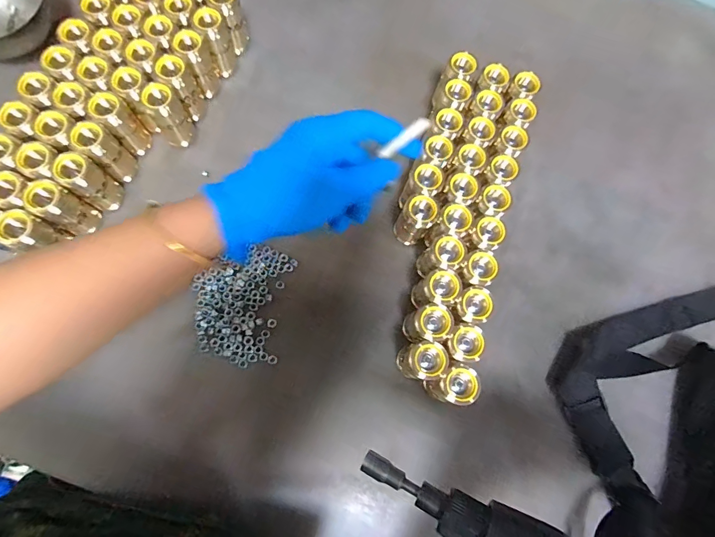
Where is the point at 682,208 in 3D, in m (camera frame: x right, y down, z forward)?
(0.347, -0.064, 0.405)

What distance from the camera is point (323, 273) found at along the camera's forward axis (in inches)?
14.82

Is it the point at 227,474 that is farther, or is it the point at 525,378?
the point at 525,378

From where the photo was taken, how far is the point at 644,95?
1.379 ft

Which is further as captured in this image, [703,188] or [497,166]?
[703,188]

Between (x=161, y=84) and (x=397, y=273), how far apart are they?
0.286 meters

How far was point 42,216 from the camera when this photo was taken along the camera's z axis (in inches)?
12.54

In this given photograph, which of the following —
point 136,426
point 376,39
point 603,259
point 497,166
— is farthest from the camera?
point 376,39

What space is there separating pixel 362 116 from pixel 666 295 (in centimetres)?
37.9

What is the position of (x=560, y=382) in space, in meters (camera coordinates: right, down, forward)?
(0.197, 0.111, 0.369)

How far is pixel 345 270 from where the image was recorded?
0.381m

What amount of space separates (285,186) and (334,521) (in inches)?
12.02

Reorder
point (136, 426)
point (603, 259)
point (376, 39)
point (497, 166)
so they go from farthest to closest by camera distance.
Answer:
point (376, 39) → point (603, 259) → point (497, 166) → point (136, 426)

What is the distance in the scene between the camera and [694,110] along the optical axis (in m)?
0.432

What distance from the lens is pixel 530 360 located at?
37.3 centimetres

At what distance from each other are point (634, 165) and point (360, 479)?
16.98 inches

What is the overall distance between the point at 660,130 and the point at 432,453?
425 mm

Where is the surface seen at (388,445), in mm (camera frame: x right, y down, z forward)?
(29, 169, 363)

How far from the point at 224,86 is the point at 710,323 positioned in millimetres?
568

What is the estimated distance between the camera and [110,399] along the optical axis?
12.06 inches

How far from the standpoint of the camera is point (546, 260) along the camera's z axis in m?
0.390

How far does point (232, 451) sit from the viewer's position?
0.329m
